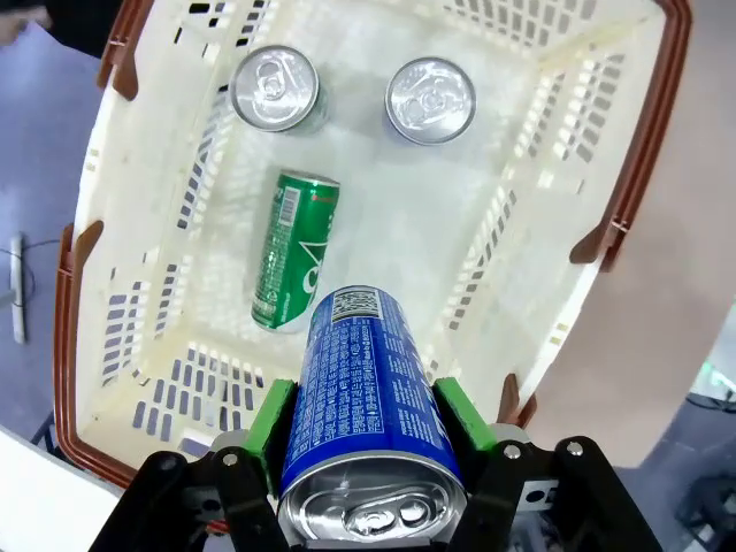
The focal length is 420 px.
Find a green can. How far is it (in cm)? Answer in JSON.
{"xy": [305, 198], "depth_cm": 30.9}
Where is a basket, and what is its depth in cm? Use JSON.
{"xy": [491, 229], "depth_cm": 32.4}
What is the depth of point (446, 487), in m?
0.09
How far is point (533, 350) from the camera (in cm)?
19.6
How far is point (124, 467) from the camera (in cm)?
21.6
